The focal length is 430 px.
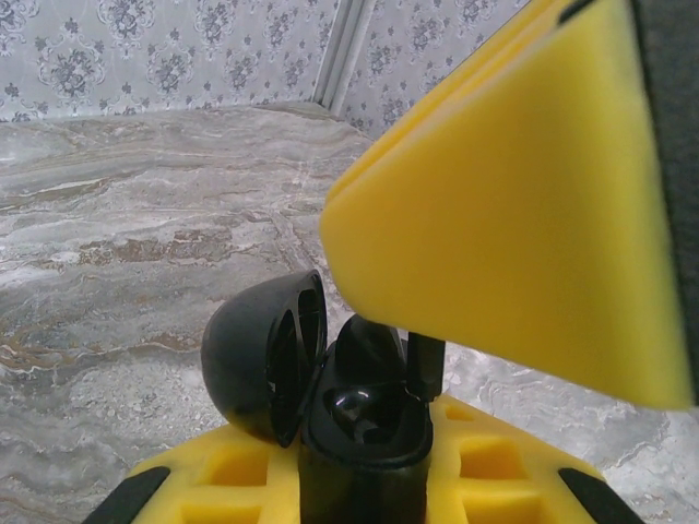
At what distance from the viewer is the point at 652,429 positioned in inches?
14.99

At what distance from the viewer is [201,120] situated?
0.542 m

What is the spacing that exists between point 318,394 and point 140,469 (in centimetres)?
2.8

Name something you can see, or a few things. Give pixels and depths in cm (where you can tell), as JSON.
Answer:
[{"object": "black case", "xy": [366, 437]}, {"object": "earbud", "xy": [426, 369], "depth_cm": 7.0}]

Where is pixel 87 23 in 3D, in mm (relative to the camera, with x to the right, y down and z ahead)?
(-275, -247, 437)

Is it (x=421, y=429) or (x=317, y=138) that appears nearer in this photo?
(x=421, y=429)

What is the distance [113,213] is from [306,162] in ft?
0.838

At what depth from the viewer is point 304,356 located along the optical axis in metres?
0.081

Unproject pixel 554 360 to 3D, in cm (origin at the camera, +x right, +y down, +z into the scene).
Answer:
(1.9, 0.9, 4.1)

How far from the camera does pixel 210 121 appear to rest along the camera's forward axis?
0.547 metres

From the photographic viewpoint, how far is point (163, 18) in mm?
492

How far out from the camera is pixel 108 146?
42.9cm

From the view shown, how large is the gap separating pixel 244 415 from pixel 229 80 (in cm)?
64.5

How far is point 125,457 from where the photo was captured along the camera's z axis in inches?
8.69

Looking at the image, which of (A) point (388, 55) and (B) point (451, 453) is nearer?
(B) point (451, 453)

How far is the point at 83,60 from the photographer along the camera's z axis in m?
0.453

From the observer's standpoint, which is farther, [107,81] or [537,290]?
[107,81]
